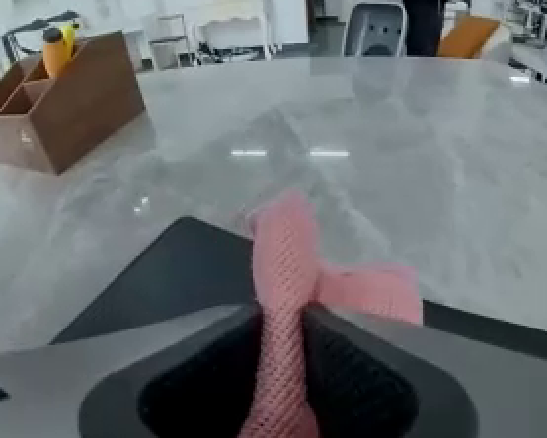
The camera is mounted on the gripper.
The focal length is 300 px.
The distance from the camera to the spot at <184, 30> is 325.1 cm.
Looking at the spot at <295, 259> and the book near <155, 277>, what sits nearer the lens is the spot at <295, 259>.
Of the spot at <480, 292> and the spot at <307, 38>, the shallower in depth is the spot at <480, 292>.
Looking through the camera, the spot at <42, 85> is about 27.4 cm away.
The segment joining the book near <155, 277> and the spot at <42, 85> has a length of 29.4 cm.
